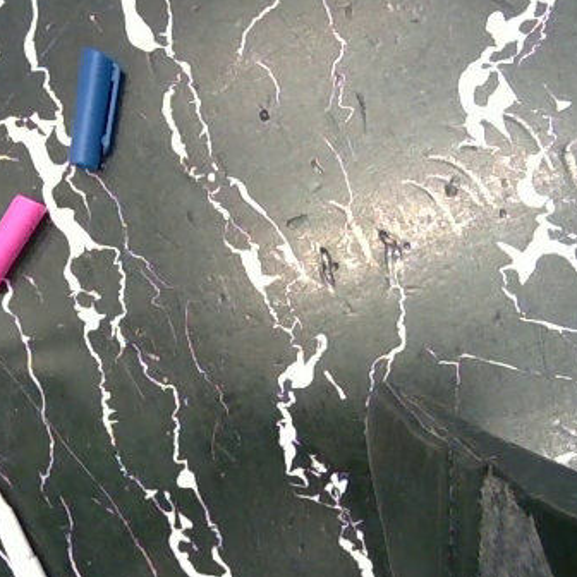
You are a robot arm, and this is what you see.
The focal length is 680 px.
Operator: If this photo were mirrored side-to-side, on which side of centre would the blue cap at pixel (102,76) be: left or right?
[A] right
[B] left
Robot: [A] right
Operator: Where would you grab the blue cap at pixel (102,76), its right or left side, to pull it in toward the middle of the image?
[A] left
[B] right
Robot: [B] right
